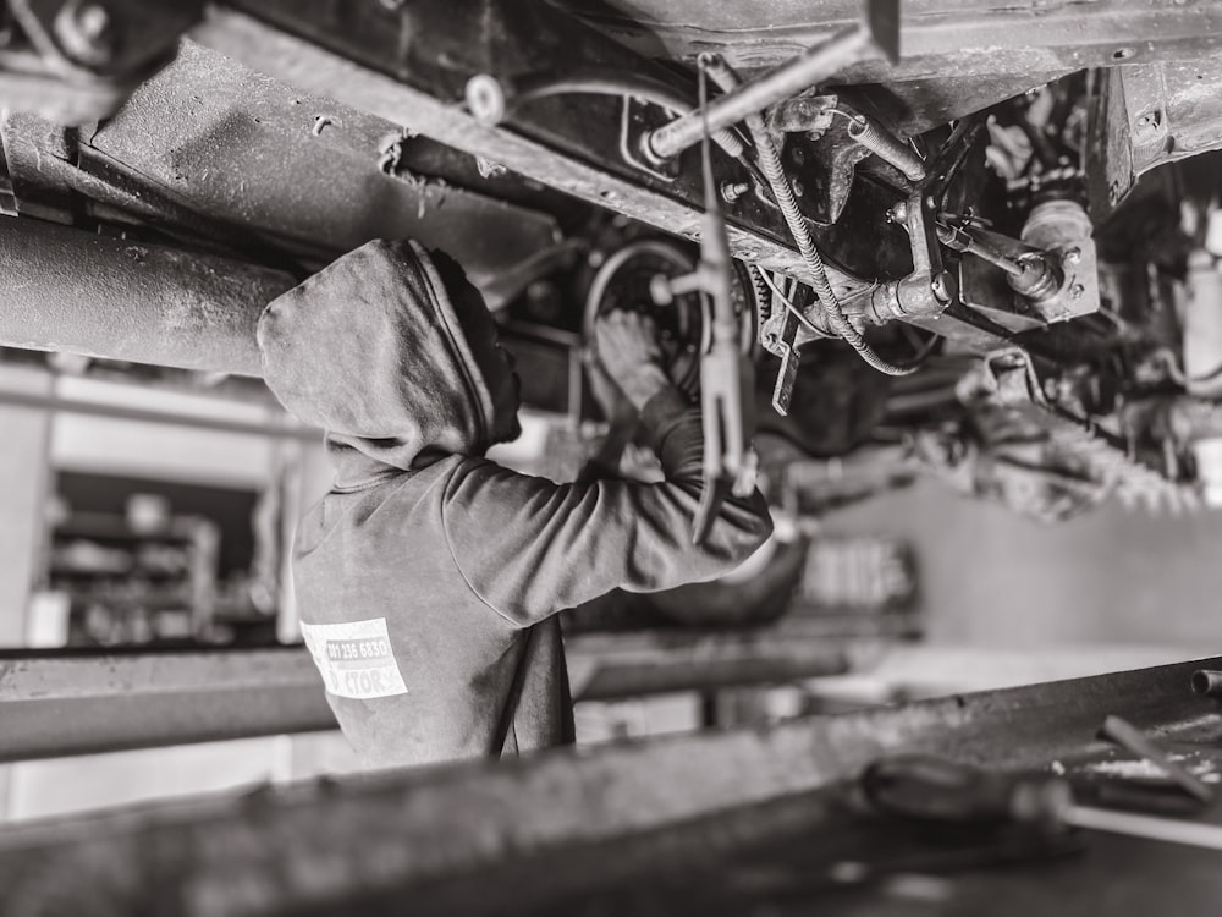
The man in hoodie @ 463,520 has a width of 0.5 meters.
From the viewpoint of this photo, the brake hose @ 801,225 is 1.4 meters away.
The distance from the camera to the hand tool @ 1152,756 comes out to 1.3 meters.
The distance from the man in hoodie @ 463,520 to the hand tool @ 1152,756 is 0.7 meters.
